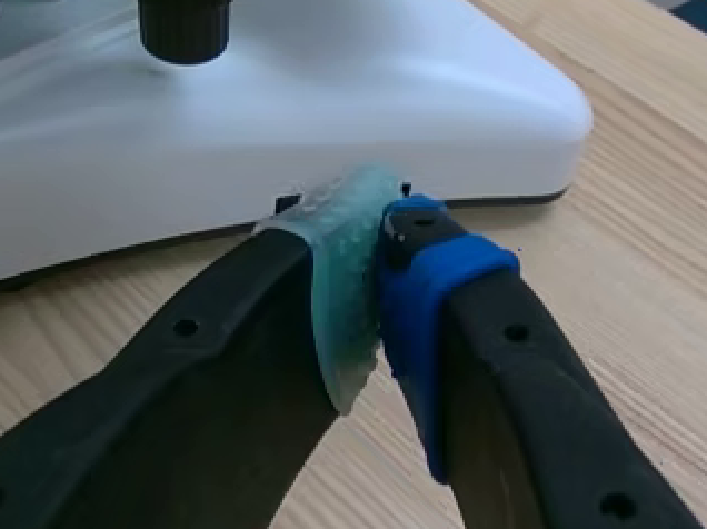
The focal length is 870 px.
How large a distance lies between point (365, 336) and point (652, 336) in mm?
174

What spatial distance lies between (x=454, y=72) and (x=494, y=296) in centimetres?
18.3

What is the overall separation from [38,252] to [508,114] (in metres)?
0.142

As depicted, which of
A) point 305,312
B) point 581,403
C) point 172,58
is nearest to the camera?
point 581,403

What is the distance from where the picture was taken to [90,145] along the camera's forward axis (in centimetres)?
22.8

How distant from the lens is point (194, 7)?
0.652ft

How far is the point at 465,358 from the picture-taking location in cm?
9.3

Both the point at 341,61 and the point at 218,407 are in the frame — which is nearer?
the point at 218,407

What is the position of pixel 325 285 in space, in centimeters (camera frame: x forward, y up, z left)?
(11.4, -0.3, 0.3)

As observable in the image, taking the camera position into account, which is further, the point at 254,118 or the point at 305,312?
the point at 254,118

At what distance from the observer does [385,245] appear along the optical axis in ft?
0.392

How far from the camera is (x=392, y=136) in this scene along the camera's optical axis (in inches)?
10.31

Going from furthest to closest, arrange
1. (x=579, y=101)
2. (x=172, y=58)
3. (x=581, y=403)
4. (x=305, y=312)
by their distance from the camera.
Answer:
(x=579, y=101), (x=172, y=58), (x=305, y=312), (x=581, y=403)

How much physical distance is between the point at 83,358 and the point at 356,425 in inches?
3.06

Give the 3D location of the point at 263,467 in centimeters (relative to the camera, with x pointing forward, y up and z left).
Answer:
(10.4, -2.3, 1.0)

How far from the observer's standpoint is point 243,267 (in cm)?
10.4

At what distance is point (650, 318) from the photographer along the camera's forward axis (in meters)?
0.279

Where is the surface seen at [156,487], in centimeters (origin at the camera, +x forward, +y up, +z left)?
(8.1, -2.0, 1.7)

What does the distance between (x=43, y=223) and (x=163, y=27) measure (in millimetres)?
66

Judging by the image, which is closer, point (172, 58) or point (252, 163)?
point (172, 58)

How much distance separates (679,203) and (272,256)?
0.809 feet

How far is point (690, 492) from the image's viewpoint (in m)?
0.241

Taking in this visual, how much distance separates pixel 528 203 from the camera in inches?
11.81
